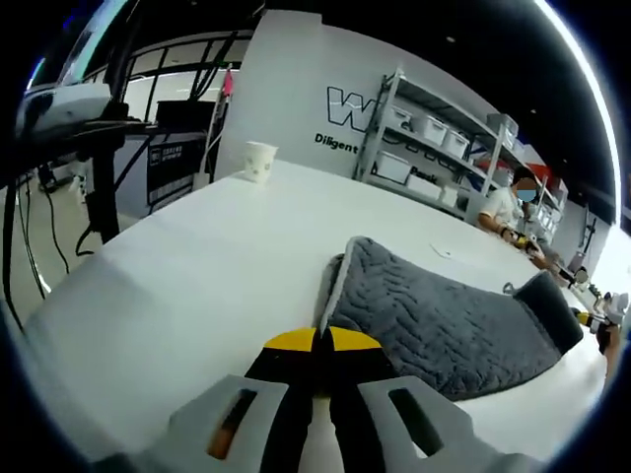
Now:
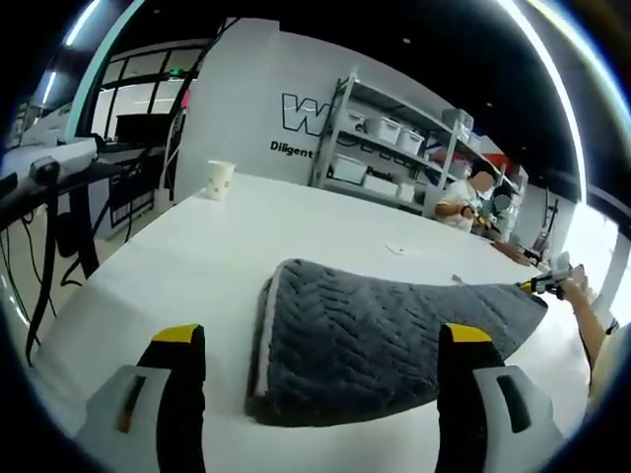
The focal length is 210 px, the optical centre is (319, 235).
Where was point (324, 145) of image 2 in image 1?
[369, 141]
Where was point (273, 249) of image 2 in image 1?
[314, 238]
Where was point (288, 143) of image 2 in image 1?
[333, 136]
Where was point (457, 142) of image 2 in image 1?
[502, 148]
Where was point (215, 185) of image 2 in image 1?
[254, 167]
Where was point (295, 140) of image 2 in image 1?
[340, 134]
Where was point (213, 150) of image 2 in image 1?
[256, 138]
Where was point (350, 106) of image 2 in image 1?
[396, 104]
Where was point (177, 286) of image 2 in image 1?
[197, 268]
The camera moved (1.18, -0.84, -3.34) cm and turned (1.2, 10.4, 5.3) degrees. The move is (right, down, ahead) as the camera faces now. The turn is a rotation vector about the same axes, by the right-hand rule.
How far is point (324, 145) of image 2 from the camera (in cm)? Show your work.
Match in image 1: (369, 141)
Lens distortion: too large to triangulate
Depth ~ 236.0 cm
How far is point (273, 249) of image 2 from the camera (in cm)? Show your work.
Match in image 1: (314, 238)
Lens distortion: small
Corrected for the turn = (314, 238) rotated by (-1.2, -10.4, -5.3) degrees = (276, 245)
Shift in y = 245 - 249 = -4 px, too small to triangulate
Depth ~ 29.7 cm
